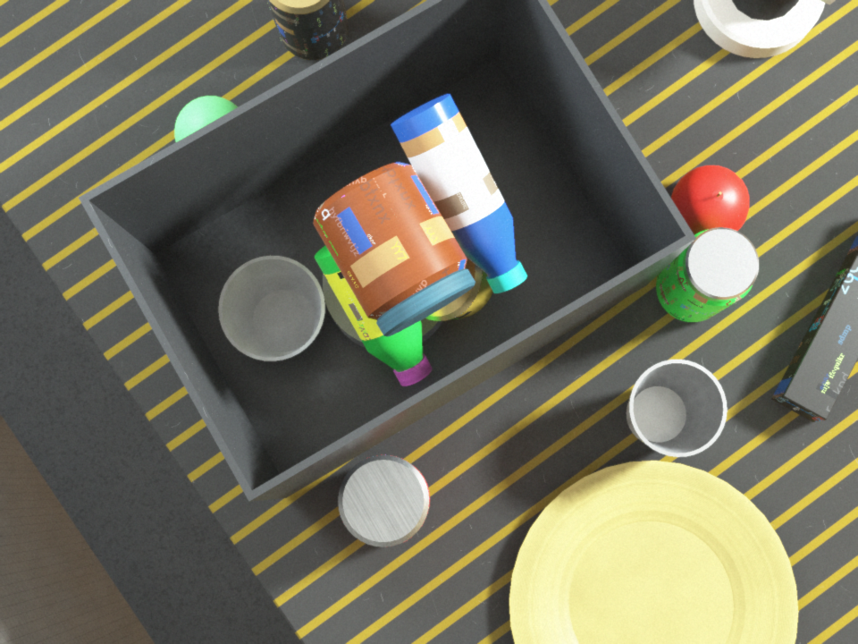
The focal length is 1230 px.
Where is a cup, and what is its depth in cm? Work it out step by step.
Position in the image: (272, 308)
Opposite edges: (233, 345), (309, 270)
Size in pixels = sqrt((309 - 233)^2 + (345 - 270)^2) = 107 px
True size ≈ 9.0 cm
Depth = focal length * true size / size in pixels = 1230 * 9.0 / 107 = 103.5 cm
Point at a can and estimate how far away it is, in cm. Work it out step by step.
Position in the image: (383, 501)
Opposite edges: (363, 541), (403, 460)
Size in pixels = sqrt((403 - 363)^2 + (541 - 460)^2) = 90 px
True size ≈ 7.3 cm
Depth = focal length * true size / size in pixels = 1230 * 7.3 / 90 = 99.8 cm
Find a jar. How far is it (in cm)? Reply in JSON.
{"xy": [708, 275], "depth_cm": 99.7}
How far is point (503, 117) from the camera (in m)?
1.145
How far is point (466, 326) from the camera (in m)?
1.120
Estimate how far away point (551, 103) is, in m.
1.061
